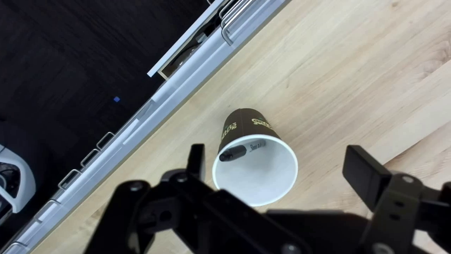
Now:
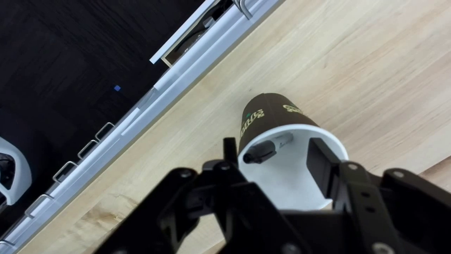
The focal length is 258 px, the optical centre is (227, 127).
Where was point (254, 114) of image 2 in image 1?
[230, 126]
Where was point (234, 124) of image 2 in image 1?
[217, 133]
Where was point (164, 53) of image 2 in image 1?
[160, 67]
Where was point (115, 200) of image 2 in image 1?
hidden
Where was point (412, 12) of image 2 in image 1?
[352, 44]
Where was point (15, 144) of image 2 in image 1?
[20, 154]
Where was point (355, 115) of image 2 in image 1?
[315, 124]
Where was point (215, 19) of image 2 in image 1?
[207, 35]
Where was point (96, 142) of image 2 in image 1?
[97, 151]
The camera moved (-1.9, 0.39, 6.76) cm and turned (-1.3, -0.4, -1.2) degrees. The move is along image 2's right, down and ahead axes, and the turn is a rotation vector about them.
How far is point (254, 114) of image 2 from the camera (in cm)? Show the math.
Match in image 1: (230, 126)
Lens distortion: small
Without the rotation = (230, 126) rotated by (1.3, 0.4, 1.2) degrees = (232, 120)
Disparity in x = 232 - 254 = -22 px
Pixels from centre = 232 - 227 = 5 px
Depth = (focal length * move right - pixels from centre * move ahead) / disparity = (258 * (-1.9) - 5 * 6.76) / (-22) = (-490.2 - 33.8) / (-22) = -524 / (-22) = 23.8 cm
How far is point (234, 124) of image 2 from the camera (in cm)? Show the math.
Match in image 1: (217, 133)
Lens distortion: small
Without the rotation = (217, 133) rotated by (1.3, 0.4, 1.2) degrees = (219, 127)
Disparity in x = 219 - 234 = -15 px
Pixels from centre = 219 - 227 = -8 px
Depth = (focal length * move right - pixels from centre * move ahead) / disparity = (258 * (-1.9) - (-8) * 6.76) / (-15) = (-490.2 - (-54.08)) / (-15) = -436.12 / (-15) = 29.1 cm
